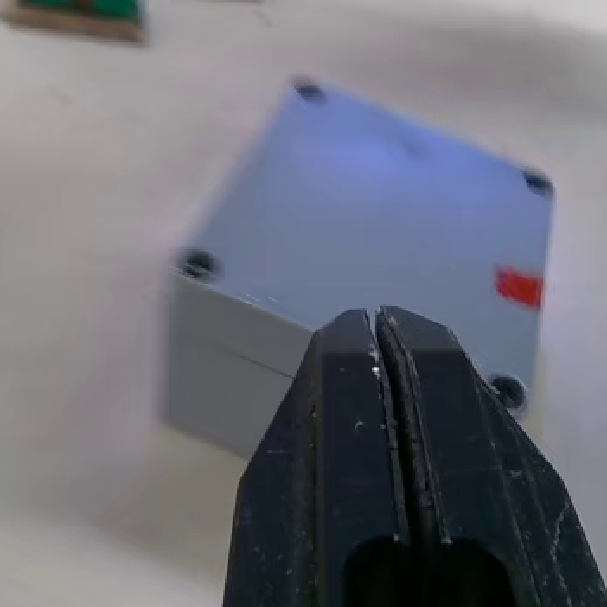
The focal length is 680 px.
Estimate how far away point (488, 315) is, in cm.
14.0
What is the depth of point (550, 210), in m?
0.169
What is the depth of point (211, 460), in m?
0.160
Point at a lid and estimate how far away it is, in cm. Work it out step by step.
Location: (386, 208)
Edge pixels: (237, 174), (541, 296)
Span in the image = sqrt((541 - 237)**2 + (296 - 174)**2) = 328 px
Actual span ~ 7.2 cm
Distance from the camera = focal length * actual span / span in the image = 680 * 7.2 / 328 = 14.9 cm
